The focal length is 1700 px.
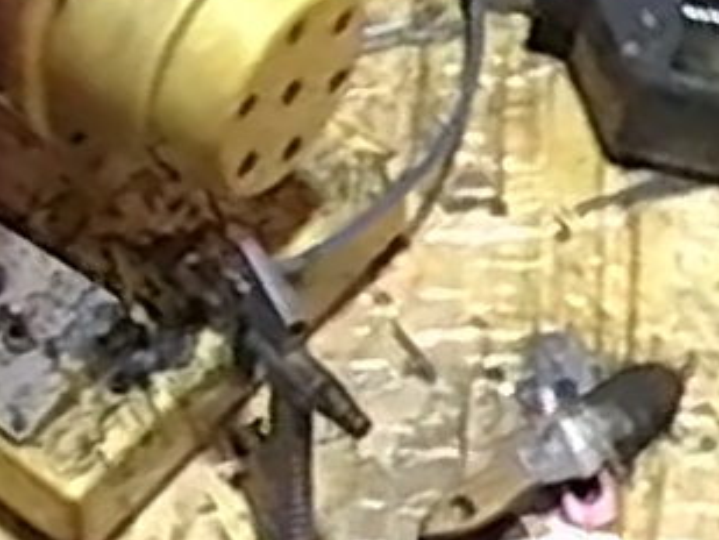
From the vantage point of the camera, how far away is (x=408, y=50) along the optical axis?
0.840 meters

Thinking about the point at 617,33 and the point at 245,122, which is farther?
the point at 617,33

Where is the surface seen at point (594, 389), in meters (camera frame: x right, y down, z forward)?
(0.095, 0.049, 0.707)

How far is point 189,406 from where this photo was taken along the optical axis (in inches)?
25.82

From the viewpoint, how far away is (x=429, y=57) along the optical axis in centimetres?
83.7

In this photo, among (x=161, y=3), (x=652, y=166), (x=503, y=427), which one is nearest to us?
(x=161, y=3)

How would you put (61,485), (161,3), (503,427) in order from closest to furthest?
(161,3)
(61,485)
(503,427)

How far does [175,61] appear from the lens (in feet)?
1.880

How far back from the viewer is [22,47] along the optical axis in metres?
0.587

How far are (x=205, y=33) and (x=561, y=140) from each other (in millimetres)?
283

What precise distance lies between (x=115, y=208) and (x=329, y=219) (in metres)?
0.088

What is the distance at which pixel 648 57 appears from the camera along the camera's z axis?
757 mm

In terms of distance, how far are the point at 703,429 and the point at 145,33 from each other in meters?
0.294

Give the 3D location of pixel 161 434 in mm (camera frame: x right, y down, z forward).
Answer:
(-76, 63, 656)

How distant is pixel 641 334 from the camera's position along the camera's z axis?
29.25 inches

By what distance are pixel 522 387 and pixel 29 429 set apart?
0.213 metres

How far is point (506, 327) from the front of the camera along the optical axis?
746mm

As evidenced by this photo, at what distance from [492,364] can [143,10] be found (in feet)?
0.802

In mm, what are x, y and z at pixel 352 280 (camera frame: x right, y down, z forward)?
(-3, 5, 742)

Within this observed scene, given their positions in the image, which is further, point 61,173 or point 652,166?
point 652,166

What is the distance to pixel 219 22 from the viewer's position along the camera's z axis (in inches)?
22.49

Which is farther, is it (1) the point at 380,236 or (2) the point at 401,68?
(2) the point at 401,68

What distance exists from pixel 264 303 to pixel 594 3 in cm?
25.4
